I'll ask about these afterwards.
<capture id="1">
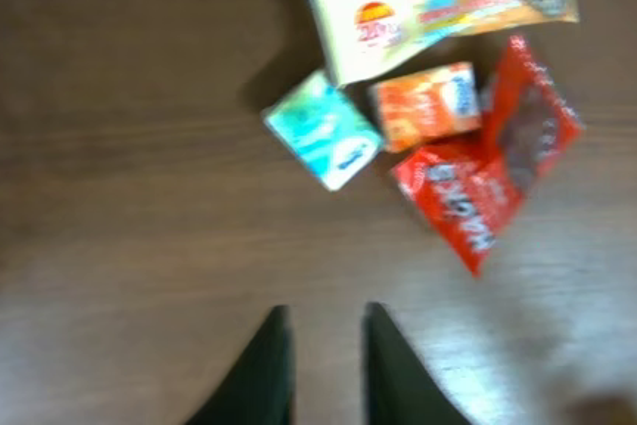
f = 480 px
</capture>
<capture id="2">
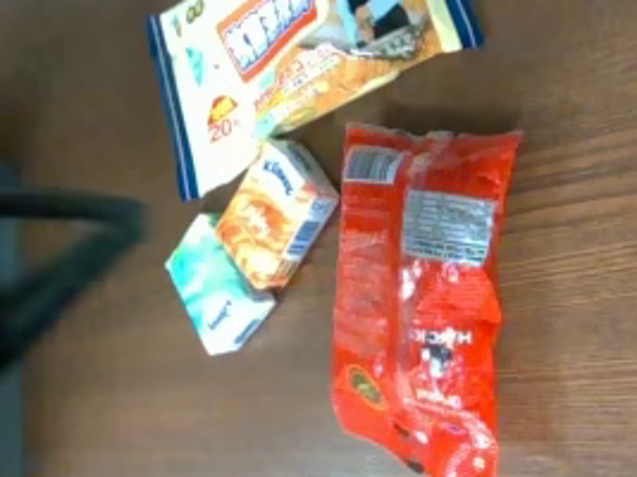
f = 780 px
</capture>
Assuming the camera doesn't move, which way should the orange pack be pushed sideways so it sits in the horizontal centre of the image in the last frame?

Left

